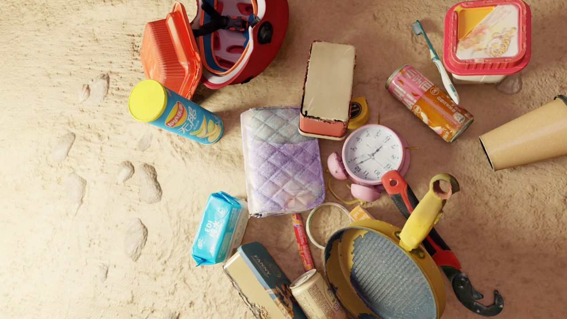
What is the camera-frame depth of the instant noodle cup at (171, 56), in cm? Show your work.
Edges: (167, 13), (191, 99)
Physical size parallel to the image plane ~ 17.4 cm
Size in pixels = sqrt((191 - 167)**2 + (99 - 13)**2) = 89 px
Focal length ~ 410 px
Distance from the camera = focal length * physical size / size in pixels = 410 * 17.4 / 89 = 80.2 cm
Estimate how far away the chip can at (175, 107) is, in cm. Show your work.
Edges: (131, 91), (221, 136)
Physical size parallel to the image plane ~ 18.6 cm
Size in pixels = sqrt((221 - 131)**2 + (136 - 91)**2) = 101 px
Distance from the camera = focal length * physical size / size in pixels = 410 * 18.6 / 101 = 75.5 cm
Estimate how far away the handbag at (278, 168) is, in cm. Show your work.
Edges: (282, 107), (282, 214)
Physical size parallel to the image plane ~ 19.2 cm
Size in pixels = 214 - 107 = 107 px
Distance from the camera = focal length * physical size / size in pixels = 410 * 19.2 / 107 = 73.6 cm
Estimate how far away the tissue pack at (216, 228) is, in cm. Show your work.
Edges: (222, 191), (197, 266)
Physical size parallel to the image plane ~ 14.6 cm
Size in pixels = sqrt((222 - 197)**2 + (266 - 191)**2) = 79 px
Distance from the camera = focal length * physical size / size in pixels = 410 * 14.6 / 79 = 75.8 cm
